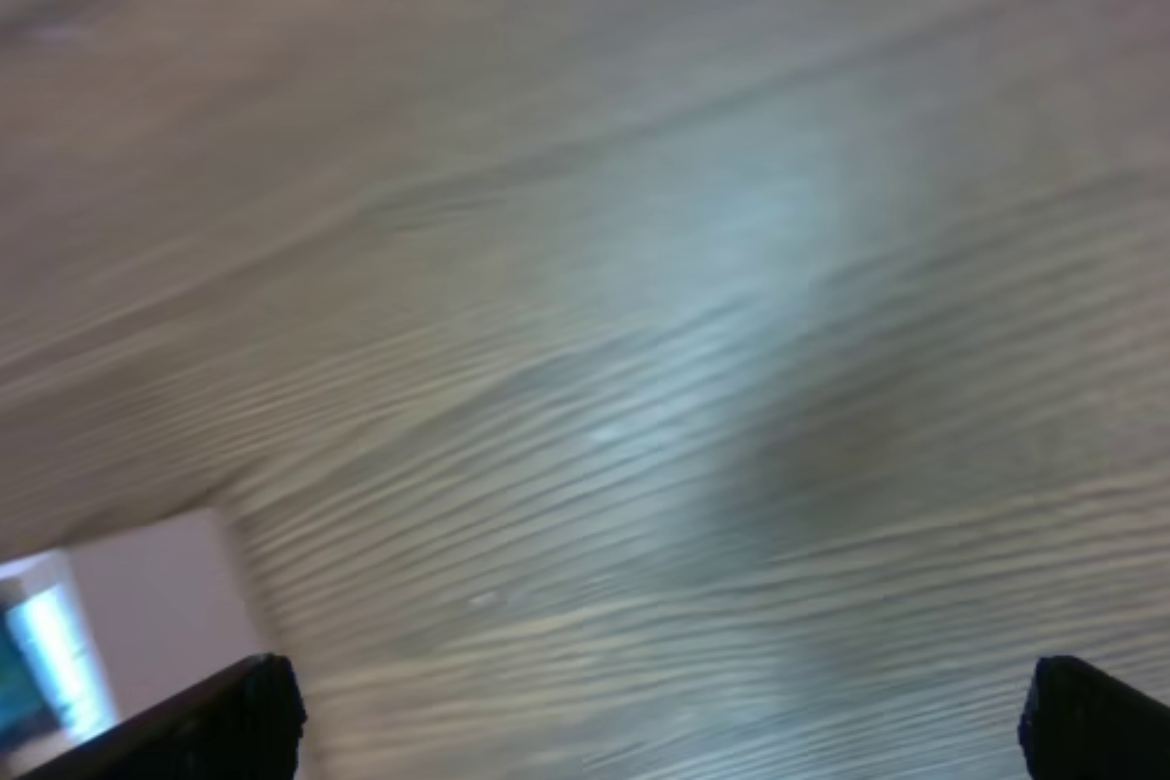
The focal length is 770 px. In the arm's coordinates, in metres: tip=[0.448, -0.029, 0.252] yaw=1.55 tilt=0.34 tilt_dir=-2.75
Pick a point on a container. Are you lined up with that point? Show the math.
Container: pixel (130, 623)
Going straight down, the gripper lands at: (734, 432)
Error right in the picture ≈ -0.256 m
Error up in the picture ≈ -0.081 m
Picture right, in the arm's axes = (cos(yaw), sin(yaw)) = (cos(1.55), sin(1.55)) = (0.021, 1.000)
Picture up, in the arm's axes = (-sin(yaw), cos(yaw)) = (-1.000, 0.021)
Move = error right × picture right + error up × picture up = -0.256 × (0.021, 1.000) + (-0.081) × (-1.000, 0.021) = (0.076, -0.258) m
New position = tip + move = (0.448, -0.029) + (0.076, -0.258) = (0.524, -0.287) m
Distance to move = √(0.076² + (-0.258)²) = 0.269 m
Lined up (within 0.02 m)? 0.269 ≥ 0.02, so no
